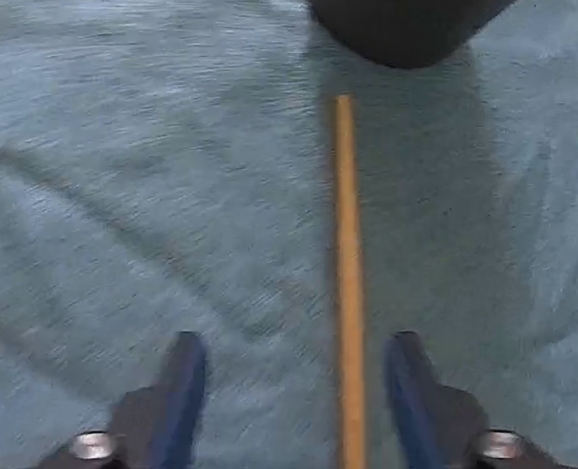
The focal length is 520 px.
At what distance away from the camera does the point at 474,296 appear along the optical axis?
18.3cm

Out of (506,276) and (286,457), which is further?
(506,276)

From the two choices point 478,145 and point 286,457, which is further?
point 478,145

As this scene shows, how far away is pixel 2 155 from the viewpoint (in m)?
0.148

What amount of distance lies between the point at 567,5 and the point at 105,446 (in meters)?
0.287

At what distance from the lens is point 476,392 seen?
17.6 centimetres

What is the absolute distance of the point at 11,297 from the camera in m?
0.142

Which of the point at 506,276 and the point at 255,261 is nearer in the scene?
the point at 255,261

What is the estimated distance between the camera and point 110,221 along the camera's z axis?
0.155 m

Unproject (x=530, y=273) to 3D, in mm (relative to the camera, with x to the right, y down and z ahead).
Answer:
(96, 16, 192)

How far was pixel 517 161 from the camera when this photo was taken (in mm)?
200

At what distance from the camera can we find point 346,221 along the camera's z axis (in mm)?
171

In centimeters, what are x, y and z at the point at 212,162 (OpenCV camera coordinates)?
(-2.5, -2.3, 16.7)

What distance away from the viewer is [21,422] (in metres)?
0.136

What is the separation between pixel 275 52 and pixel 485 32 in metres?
0.102

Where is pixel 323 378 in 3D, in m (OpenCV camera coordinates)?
(0.011, 0.046, 0.162)

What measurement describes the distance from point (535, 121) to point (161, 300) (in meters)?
0.172

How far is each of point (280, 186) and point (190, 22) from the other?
6.9 cm

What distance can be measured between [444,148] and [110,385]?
145 millimetres

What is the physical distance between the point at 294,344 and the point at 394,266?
0.044 metres

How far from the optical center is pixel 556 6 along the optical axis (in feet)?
0.752
